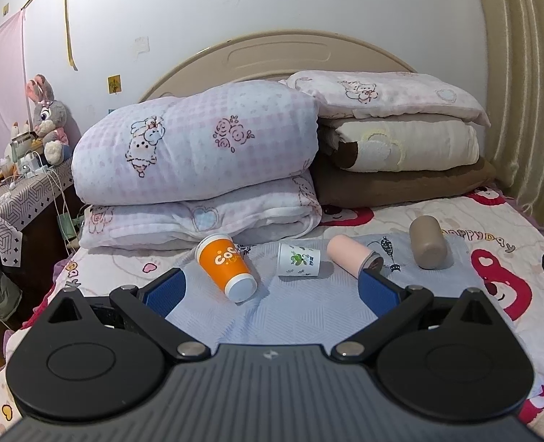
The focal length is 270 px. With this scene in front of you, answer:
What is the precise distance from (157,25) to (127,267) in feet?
3.324

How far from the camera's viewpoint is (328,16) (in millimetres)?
850

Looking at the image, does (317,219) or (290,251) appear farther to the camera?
(317,219)

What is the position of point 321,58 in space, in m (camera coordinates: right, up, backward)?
(0.195, 0.629, -0.904)

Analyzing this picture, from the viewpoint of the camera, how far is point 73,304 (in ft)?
0.238

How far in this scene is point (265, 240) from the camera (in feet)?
2.176

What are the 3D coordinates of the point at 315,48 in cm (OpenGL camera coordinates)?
(17.2, 66.7, -88.4)

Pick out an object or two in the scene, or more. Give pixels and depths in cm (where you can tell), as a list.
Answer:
- orange cup [225, 268]: 48.8 cm
- pink cup [352, 254]: 49.6 cm
- bedside table [16, 197]
- taupe cup [426, 241]: 47.5 cm
- light blue cloth [265, 317]: 45.4 cm

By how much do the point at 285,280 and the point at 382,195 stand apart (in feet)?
1.290

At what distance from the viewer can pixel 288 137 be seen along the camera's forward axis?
0.550 meters

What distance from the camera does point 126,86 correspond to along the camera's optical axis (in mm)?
1016

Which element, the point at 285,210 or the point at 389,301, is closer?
the point at 389,301

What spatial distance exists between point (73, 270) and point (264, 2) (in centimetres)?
117.0

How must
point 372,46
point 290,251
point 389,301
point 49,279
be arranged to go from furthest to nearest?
1. point 49,279
2. point 372,46
3. point 290,251
4. point 389,301

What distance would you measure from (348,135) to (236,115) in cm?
29.8

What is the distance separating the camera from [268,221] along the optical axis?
2.066 feet

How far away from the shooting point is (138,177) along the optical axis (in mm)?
549

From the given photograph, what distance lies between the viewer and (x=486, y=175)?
682mm
